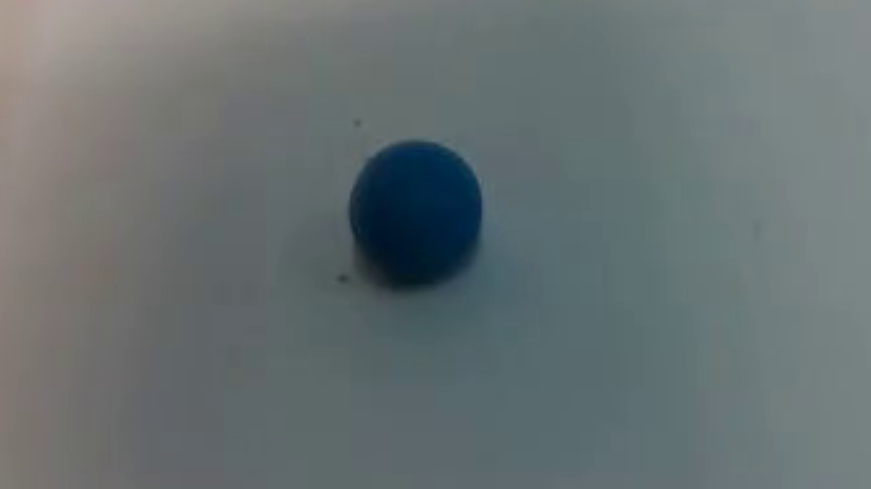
For this image, determine the depth of the ball. I need it in inches. Round it. Digits only.
19
For a 3 in opening, is the ball narrow enough? Reply YES or NO.
YES.
